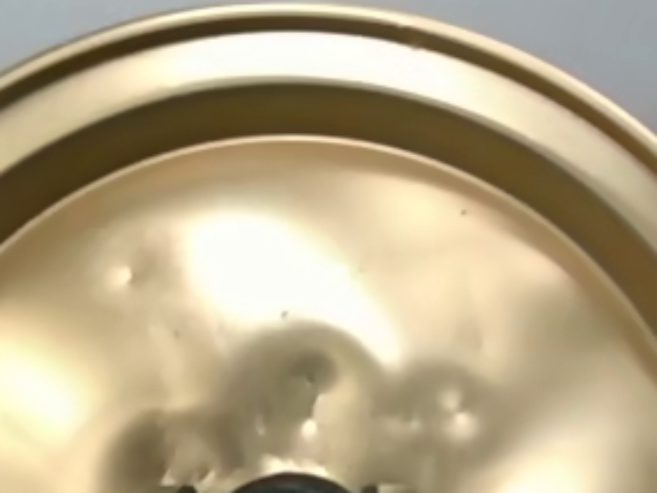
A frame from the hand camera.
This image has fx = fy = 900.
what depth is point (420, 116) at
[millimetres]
Estimated at 144 mm.
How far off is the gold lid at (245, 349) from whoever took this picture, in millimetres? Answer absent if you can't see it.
About 143 mm from the camera.
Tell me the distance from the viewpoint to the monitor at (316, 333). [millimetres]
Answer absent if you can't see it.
absent
